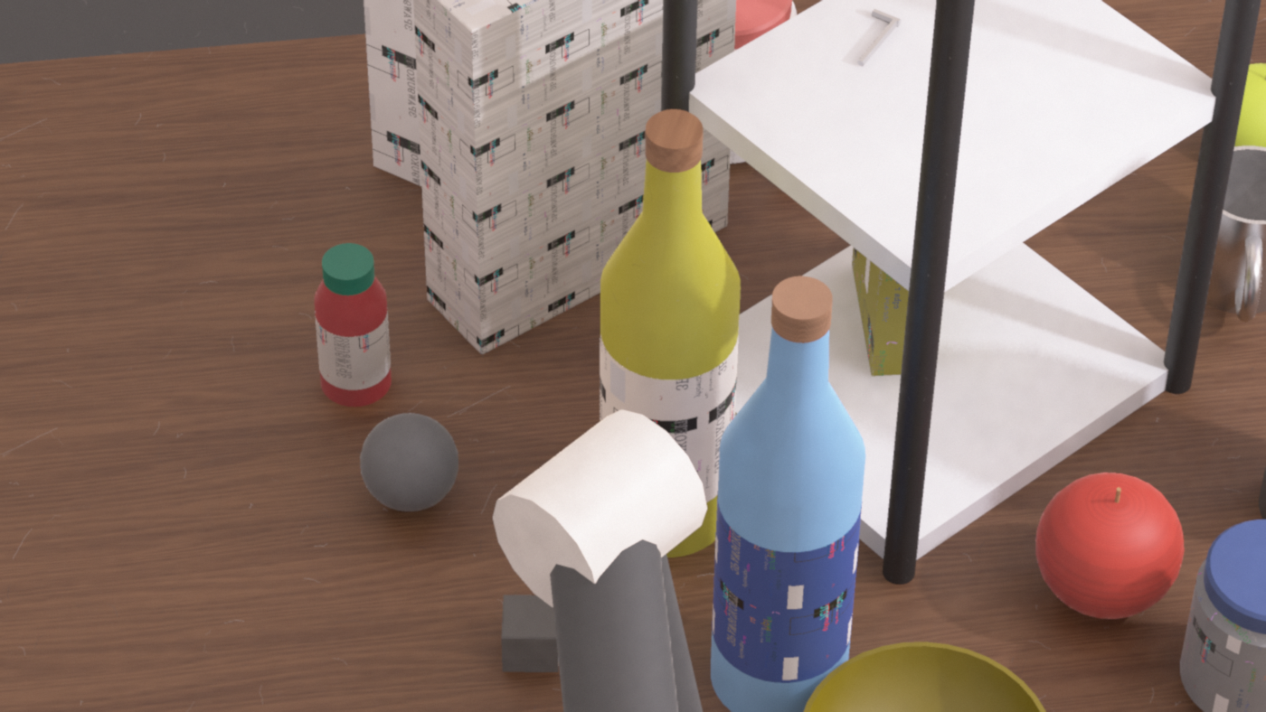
Operator: camera to the hex key near (882, 36) distance pls
(Unit: feet) No need to be exact. Answer in a sentence.
Robot: The z-distance from the camera to the hex key near (882, 36) is 7 feet.
Operator: Quick one: depth of point (959, 102)? (Unit: feet) No need to be exact. Answer in a sentence.
Robot: Point (959, 102) lies at roughly 6 feet from the camera.
Operator: Can you measure point (832, 616) to the ball near (409, 462)? (Unit: feet) No need to be exact. Answer in a sentence.
Robot: Measured in 3D, the distance from point (832, 616) to the ball near (409, 462) is 1 foot.
Operator: How much is the distance from the hex key near (882, 36) to the mug near (1242, 238)? (Unit: feet) No need to be exact. Answer in a sentence.
Robot: In the real scene, the hex key near (882, 36) and the mug near (1242, 238) are separated by 1 foot, point to point.
Operator: What's the distance from my viewpoint to point (317, 153)? (Unit: feet) No need to be exact. Answer in a sentence.
Robot: In this image, the depth of point (317, 153) is roughly 7 feet.
Operator: In this photo, does the mug near (1242, 238) lie less than 3 feet from the point the shot was taken from?
Robot: No
Operator: please estimate depth for the ball near (409, 462)
(Unit: feet) No need to be exact. Answer in a sentence.
Robot: The distance from the camera to the ball near (409, 462) is 7 feet.
Operator: I want to know how far the bottle near (674, 313) is from the camera. (Unit: feet) No need to be exact. Answer in a sentence.
Robot: The distance between the lens and the bottle near (674, 313) is 6 feet.
